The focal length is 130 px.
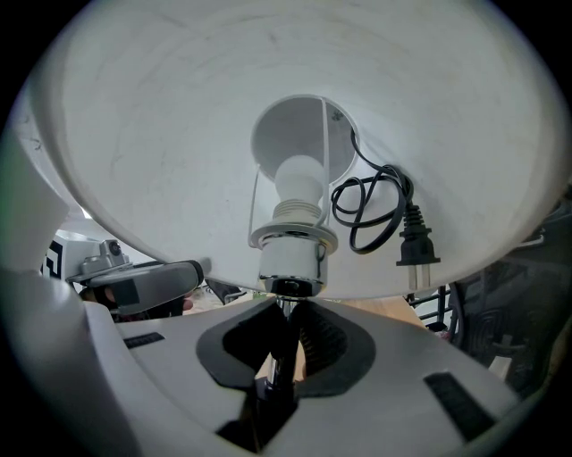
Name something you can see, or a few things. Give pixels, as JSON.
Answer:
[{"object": "thin metal stem", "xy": [279, 362]}, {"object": "bulb socket", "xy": [290, 259]}]

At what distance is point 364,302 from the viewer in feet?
2.05
